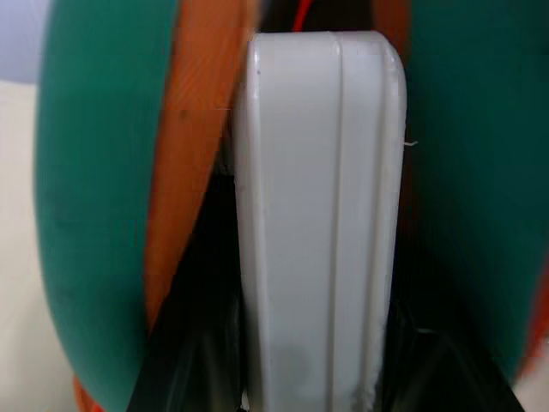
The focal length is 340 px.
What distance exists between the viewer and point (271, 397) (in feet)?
0.21

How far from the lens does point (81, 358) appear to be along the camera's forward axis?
68 millimetres

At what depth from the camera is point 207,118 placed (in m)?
0.06

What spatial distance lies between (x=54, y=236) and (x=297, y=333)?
48 millimetres

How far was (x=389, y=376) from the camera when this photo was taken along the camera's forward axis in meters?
0.06

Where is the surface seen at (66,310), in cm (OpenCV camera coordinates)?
(-4.0, 2.0, 6.5)

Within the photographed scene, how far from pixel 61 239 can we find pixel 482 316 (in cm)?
7.9

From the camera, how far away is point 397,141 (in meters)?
0.06

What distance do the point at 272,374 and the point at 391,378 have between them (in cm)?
2.2

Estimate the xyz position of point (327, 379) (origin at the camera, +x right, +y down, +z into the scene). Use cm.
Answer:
(1.0, 3.3, 6.4)

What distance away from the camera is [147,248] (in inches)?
2.41

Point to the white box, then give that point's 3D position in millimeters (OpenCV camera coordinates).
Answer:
(322, 215), at (8, 1, 57)

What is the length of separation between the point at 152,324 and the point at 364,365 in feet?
0.13

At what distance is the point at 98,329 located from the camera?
65 millimetres

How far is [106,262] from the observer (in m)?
0.06
